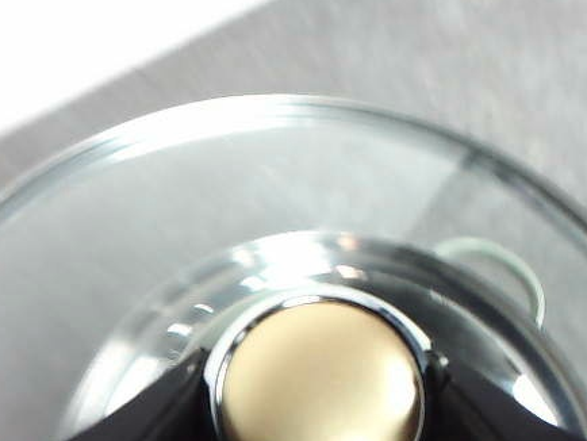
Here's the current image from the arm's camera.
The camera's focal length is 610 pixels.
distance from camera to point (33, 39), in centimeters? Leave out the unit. 54.6
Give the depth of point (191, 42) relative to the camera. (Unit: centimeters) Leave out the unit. 65.9
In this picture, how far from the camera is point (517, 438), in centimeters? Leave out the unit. 8.7
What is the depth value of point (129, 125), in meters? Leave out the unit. 0.219
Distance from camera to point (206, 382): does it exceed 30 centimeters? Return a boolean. false
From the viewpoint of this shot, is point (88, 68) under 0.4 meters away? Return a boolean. false
